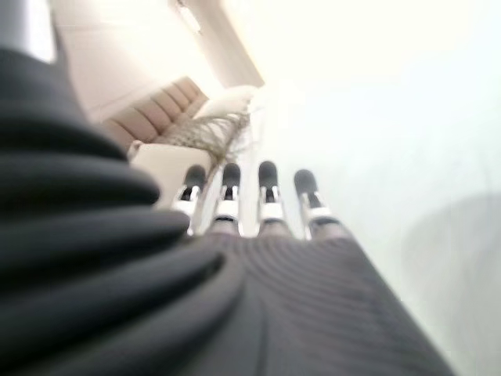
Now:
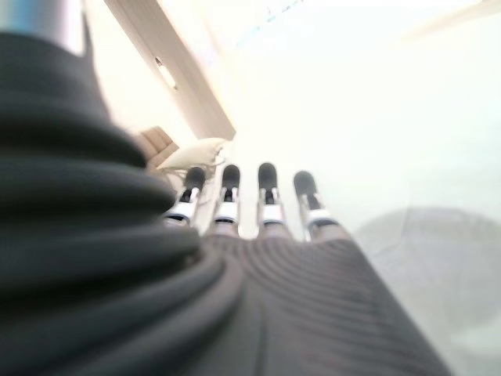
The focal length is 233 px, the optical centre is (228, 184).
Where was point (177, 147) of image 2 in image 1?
[206, 98]
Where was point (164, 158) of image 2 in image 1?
[197, 111]
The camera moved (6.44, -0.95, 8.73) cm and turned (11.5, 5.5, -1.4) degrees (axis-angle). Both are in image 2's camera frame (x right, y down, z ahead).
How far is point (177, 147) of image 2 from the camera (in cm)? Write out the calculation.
In image 1: (206, 98)
Lens distortion: small
With the camera's turn undone = (206, 98) rotated by (-11.5, -5.5, 1.4) degrees = (186, 147)
Shift in x = 186 − 177 = 9 px, too small to triangulate
Estimated depth ≈ 178.7 cm
